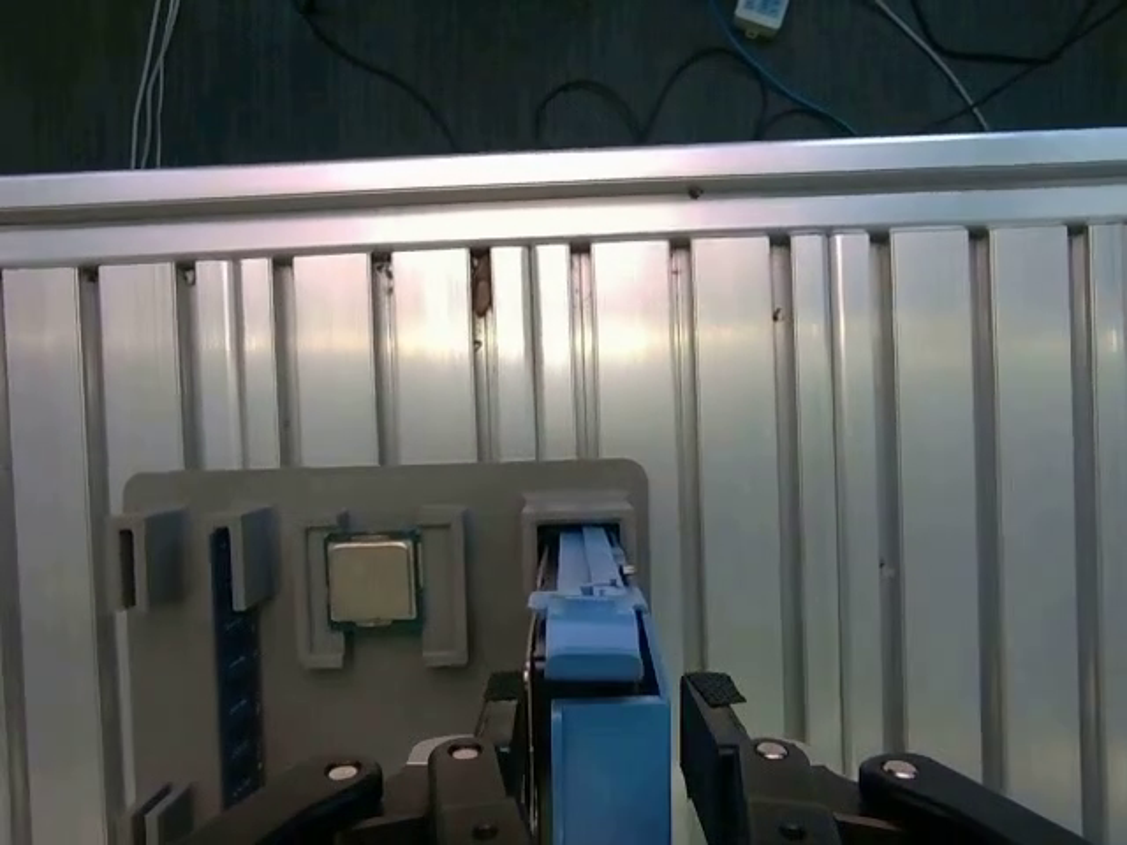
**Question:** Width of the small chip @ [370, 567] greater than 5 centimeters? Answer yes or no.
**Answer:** no

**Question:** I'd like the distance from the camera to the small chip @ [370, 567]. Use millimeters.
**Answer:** 259 millimeters

